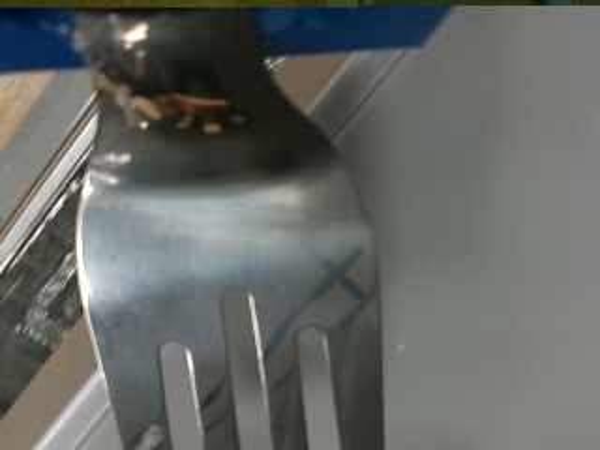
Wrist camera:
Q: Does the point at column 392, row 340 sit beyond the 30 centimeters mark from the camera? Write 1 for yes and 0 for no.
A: 0
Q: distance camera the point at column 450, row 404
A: 18.2 centimeters
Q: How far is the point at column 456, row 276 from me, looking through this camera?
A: 16.3 centimeters
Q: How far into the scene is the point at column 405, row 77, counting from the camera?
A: 13.9 centimeters
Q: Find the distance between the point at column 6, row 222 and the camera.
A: 29.8 centimeters
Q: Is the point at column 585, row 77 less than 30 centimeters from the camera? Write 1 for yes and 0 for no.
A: 1
